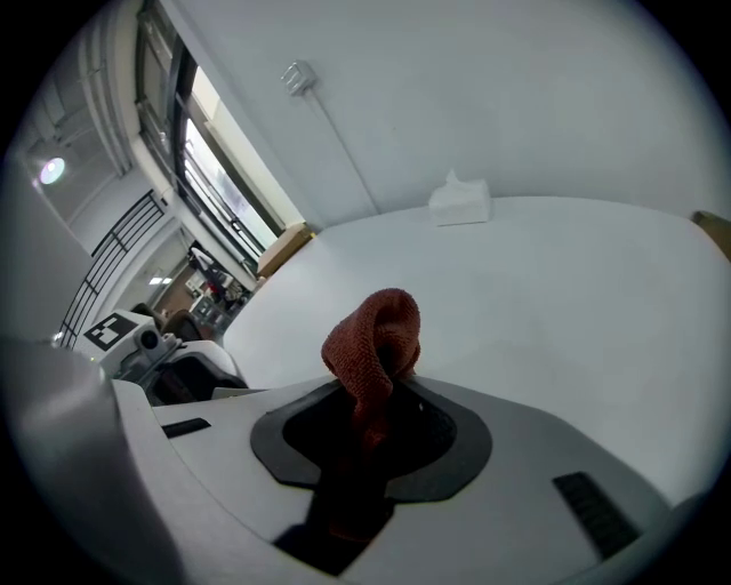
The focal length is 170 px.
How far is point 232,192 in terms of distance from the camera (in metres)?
1.277

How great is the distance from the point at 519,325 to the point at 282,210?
5.153 ft

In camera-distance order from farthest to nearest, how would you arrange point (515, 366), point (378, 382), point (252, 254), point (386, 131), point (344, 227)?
1. point (252, 254)
2. point (344, 227)
3. point (386, 131)
4. point (515, 366)
5. point (378, 382)

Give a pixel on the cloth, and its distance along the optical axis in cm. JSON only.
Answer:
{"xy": [374, 337], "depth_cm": 7.9}

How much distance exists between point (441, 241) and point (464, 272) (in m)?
0.088

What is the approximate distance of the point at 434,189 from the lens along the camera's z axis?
1.382 ft

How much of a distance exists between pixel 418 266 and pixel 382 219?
0.271 metres

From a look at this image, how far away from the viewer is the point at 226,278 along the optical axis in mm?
2445

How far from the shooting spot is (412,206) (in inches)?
19.36

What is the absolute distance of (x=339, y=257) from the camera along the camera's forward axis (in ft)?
1.411

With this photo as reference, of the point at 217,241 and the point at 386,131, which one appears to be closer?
the point at 386,131

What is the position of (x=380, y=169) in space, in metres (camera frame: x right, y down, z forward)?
(0.029, -0.351, 0.448)

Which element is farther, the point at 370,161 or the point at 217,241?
the point at 217,241

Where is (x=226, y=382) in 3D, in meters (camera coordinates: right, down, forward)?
(-0.102, 0.066, 0.092)

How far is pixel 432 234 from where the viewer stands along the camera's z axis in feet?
0.997

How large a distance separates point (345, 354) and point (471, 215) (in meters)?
0.300

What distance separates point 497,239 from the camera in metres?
0.218

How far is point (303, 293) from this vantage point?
15.60 inches

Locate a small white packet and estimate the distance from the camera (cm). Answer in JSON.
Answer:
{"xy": [459, 201], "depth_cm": 25.2}
